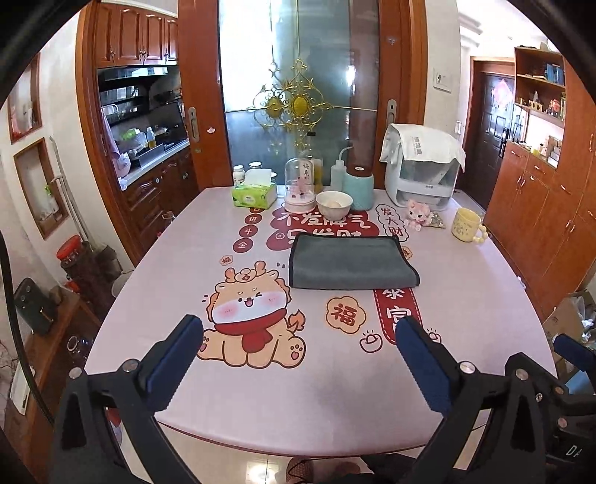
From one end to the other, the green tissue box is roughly 6 inches.
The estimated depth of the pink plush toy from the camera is 25 inches.
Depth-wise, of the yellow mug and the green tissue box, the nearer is the yellow mug.
